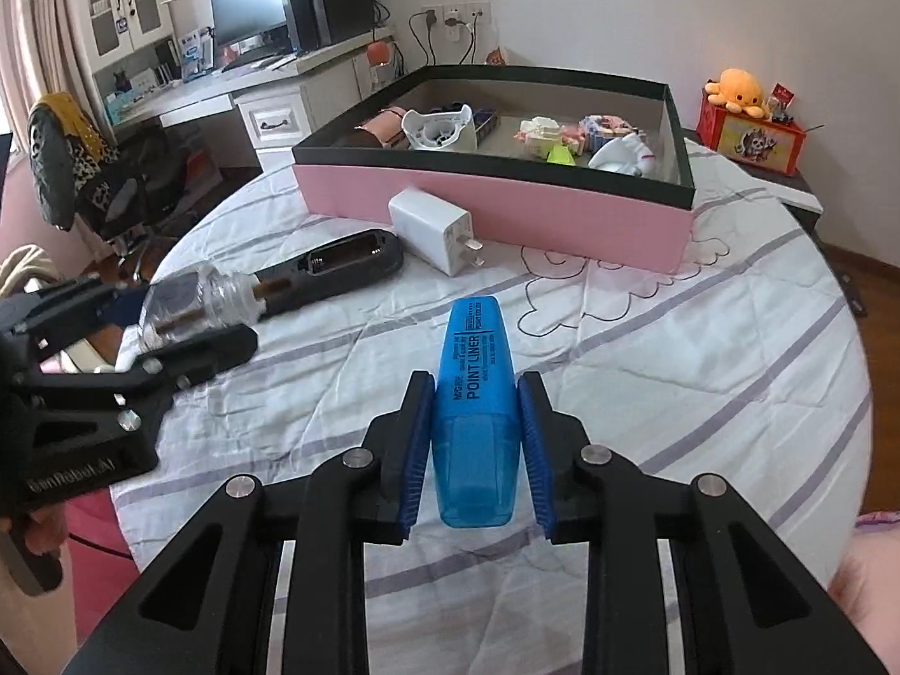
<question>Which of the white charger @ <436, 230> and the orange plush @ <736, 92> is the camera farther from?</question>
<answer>orange plush</answer>
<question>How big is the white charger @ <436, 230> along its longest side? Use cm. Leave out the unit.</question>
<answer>6.4</answer>
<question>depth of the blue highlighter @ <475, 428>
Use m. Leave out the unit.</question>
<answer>0.101</answer>
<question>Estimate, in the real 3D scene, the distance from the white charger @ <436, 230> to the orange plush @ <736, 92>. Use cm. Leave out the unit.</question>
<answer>110.5</answer>
